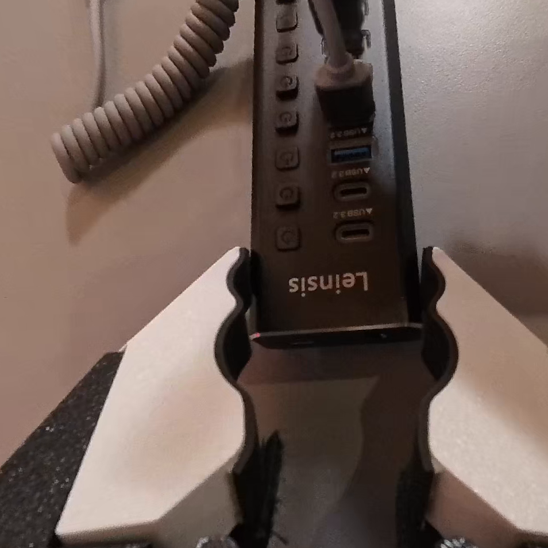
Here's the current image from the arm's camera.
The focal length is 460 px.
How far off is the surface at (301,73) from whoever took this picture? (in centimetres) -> 16.0
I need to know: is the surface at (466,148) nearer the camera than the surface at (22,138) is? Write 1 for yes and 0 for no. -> 1
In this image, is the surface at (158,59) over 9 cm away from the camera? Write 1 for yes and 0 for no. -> 1
